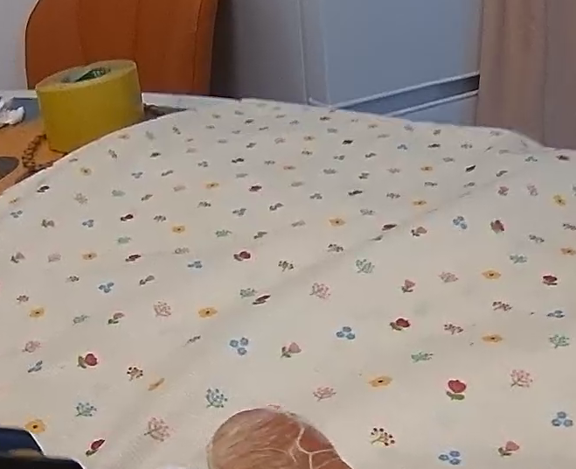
| the yellow tape roll near [90, 104] compared to point [177, 2], nearer | The yellow tape roll near [90, 104]. |
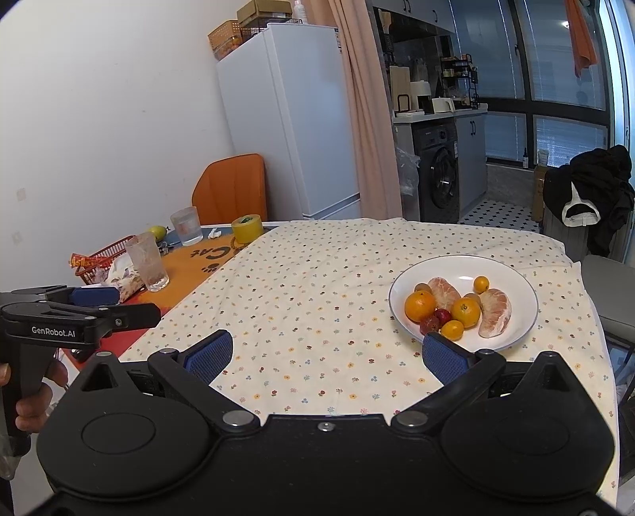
| the red basket near [101, 258] compared to the white plate near [516, 274], nearer | The white plate. |
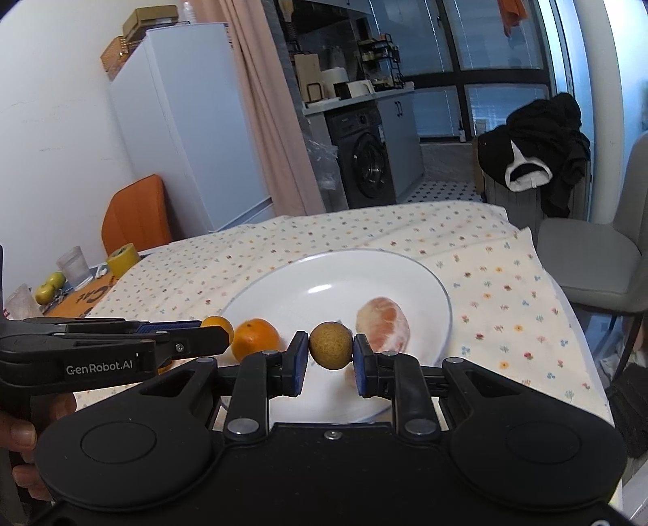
| the brownish-yellow round fruit near [330, 344] compared to point [482, 351], nearer | The brownish-yellow round fruit near [330, 344]. |
